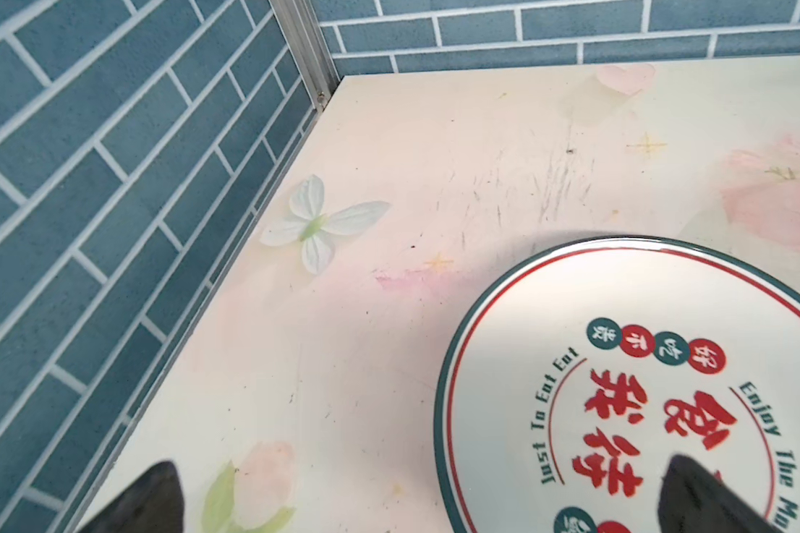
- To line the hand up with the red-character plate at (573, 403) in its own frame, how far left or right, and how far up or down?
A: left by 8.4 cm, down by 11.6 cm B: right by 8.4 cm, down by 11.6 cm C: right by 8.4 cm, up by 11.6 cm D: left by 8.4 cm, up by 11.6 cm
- B: right by 8.4 cm, down by 11.6 cm
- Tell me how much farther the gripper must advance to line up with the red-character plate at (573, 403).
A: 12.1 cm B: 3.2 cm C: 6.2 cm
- A: 12.1 cm
